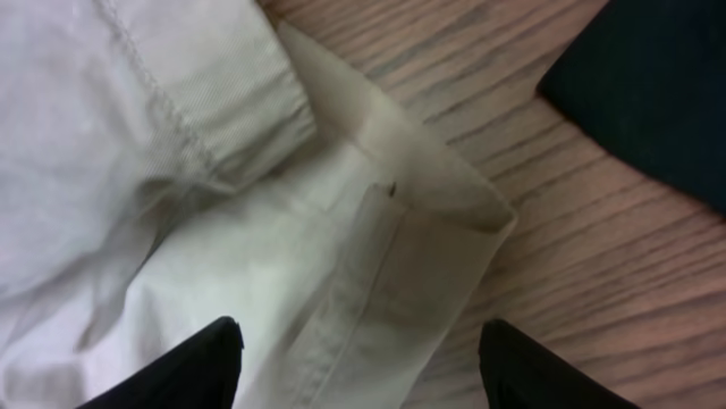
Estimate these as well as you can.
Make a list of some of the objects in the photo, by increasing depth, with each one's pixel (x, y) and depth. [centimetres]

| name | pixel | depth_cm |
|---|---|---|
| black object | [646, 80] | 12.0 |
| beige cloth garment | [237, 168] | 13.8 |

